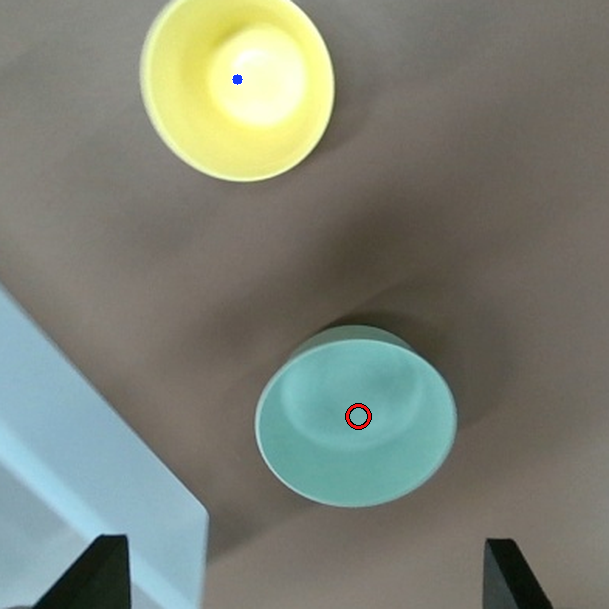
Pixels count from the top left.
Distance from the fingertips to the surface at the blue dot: 0.247m.
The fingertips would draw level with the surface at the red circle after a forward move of 0.249m.
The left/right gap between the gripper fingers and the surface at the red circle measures 0.018m to the right.
